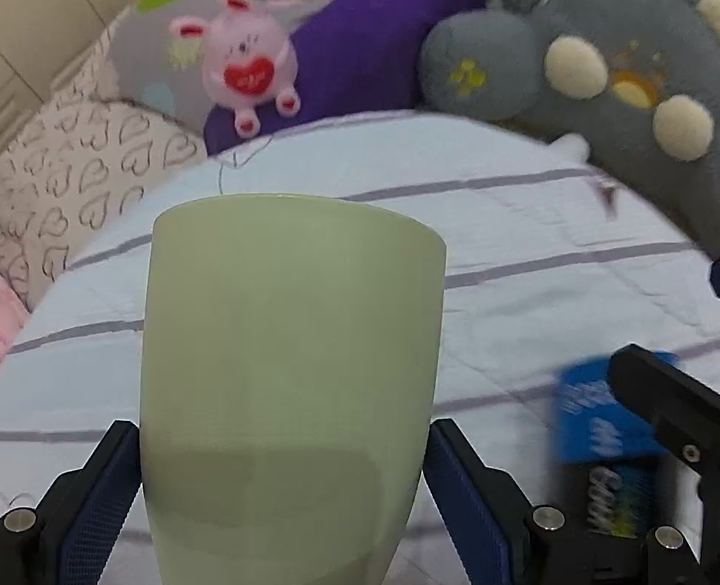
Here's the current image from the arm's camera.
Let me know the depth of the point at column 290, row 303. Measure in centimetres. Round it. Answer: about 9cm
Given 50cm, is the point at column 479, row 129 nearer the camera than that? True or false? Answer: true
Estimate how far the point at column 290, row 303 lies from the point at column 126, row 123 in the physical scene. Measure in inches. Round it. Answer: about 43in
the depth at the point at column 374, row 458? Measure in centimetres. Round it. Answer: about 9cm
